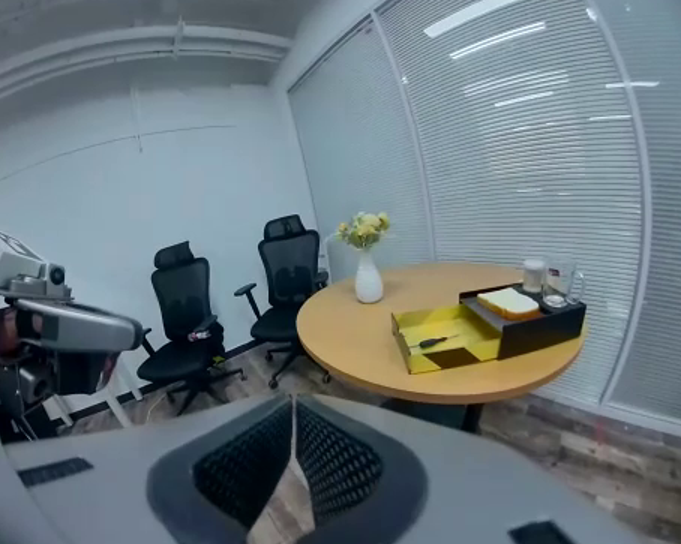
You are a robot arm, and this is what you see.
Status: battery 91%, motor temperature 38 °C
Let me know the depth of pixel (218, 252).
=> 1.77 m
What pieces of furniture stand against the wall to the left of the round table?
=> Two black office chairs
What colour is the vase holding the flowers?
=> White
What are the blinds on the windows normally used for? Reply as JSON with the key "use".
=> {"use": "blocking light and giving privacy"}
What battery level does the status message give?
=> 91%
